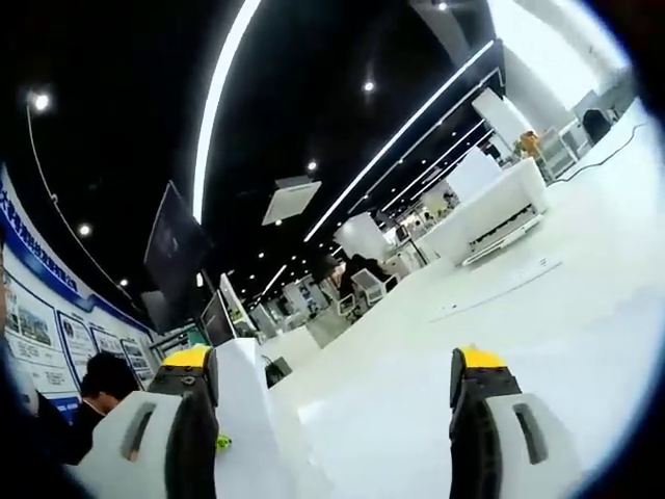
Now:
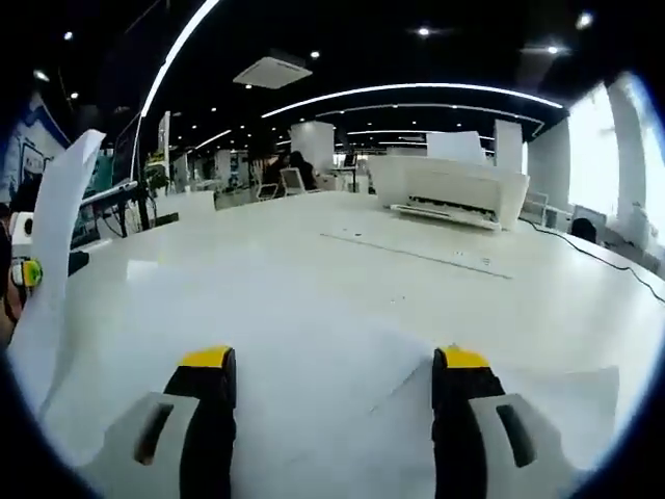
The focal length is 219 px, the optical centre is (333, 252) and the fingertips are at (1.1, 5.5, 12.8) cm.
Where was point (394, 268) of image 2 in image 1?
[489, 317]
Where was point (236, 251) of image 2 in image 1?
[375, 368]
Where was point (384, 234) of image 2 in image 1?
[471, 291]
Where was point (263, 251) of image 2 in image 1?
[395, 358]
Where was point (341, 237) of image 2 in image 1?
[444, 316]
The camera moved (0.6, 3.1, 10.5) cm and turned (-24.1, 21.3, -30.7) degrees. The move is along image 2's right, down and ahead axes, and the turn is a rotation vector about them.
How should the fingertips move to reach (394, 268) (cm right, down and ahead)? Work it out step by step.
Same point in image 1: (489, 317)
Lens distortion: too large to triangulate
Depth ~ 23.6 cm
Right of the camera ~ 6.8 cm
Down from the camera ~ 1.8 cm
Offset = (right, down, depth) - fingertips = (6.8, 1.8, 23.6) - (1.1, 5.5, 12.8) = (5.7, -3.7, 10.8) cm
Is that point where the fingertips would close? no
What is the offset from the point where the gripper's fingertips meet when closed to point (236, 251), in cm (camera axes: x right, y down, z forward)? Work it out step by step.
Same point in image 1: (375, 368)
Lens distortion: too large to triangulate
Depth ~ 29.1 cm
Right of the camera ~ -13.8 cm
Down from the camera ~ -0.2 cm
Offset = (right, down, depth) - fingertips = (-13.8, -0.2, 29.1) - (1.1, 5.5, 12.8) = (-14.9, -5.7, 16.3) cm
Is that point where the fingertips would close? no
